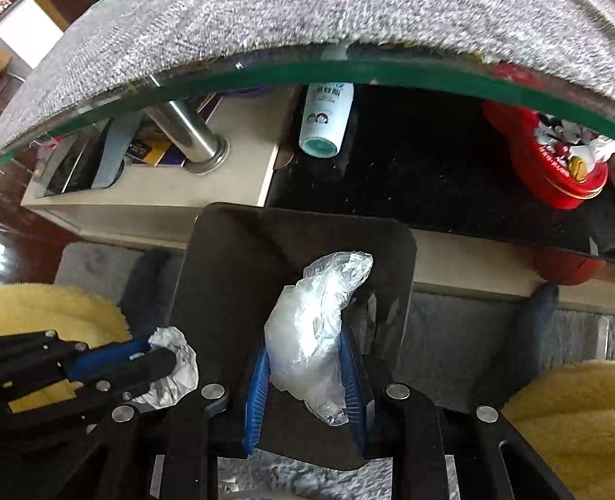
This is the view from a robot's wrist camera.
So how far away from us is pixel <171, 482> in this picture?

I'd estimate 4.1 centimetres.

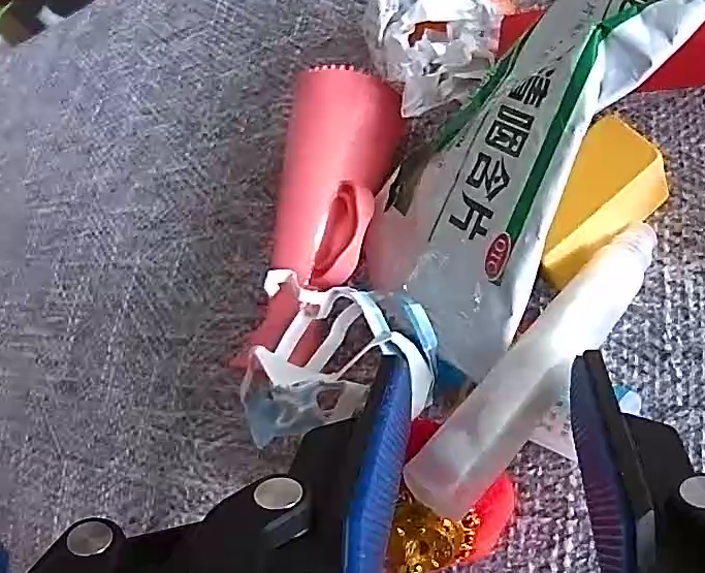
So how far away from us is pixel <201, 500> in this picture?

I'd estimate 18.4 centimetres.

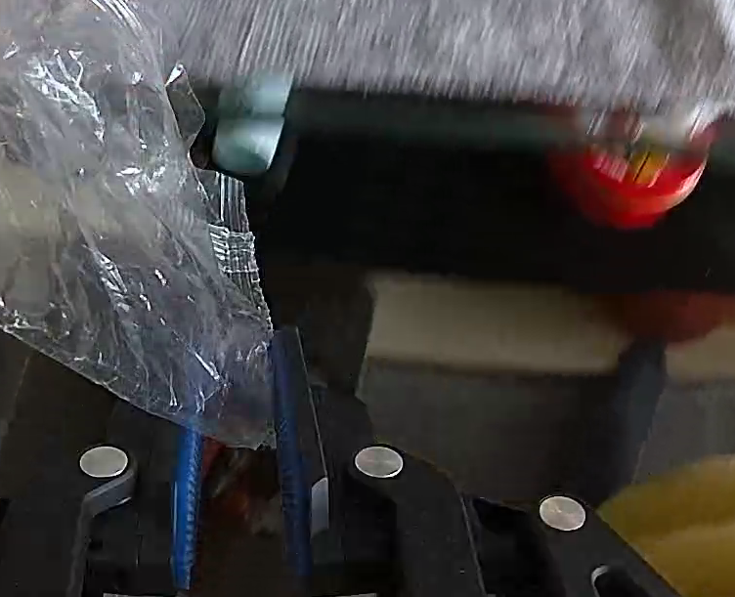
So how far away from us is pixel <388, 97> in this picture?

I'd estimate 18.1 centimetres.

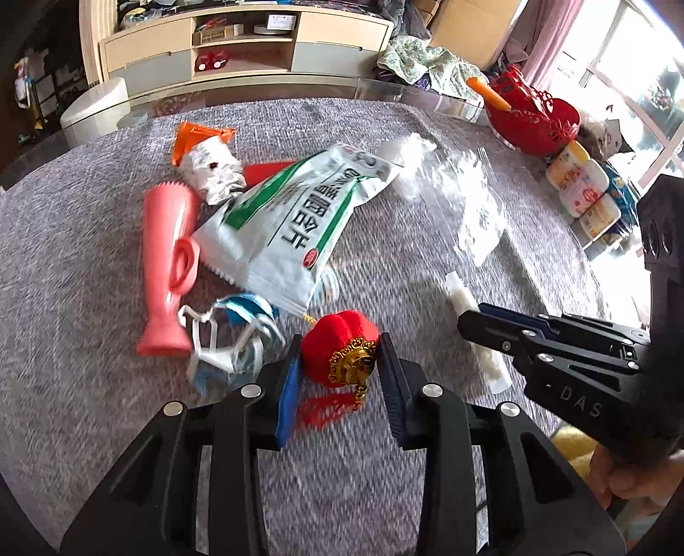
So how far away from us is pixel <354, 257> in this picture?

I'd estimate 16.3 centimetres.

